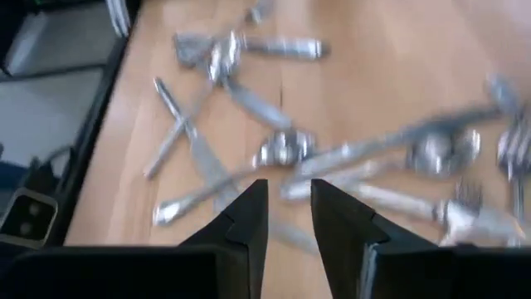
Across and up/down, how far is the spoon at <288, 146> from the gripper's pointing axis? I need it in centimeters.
right: 1.2, down: 3.9
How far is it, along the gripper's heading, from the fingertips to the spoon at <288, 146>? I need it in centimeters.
16.1
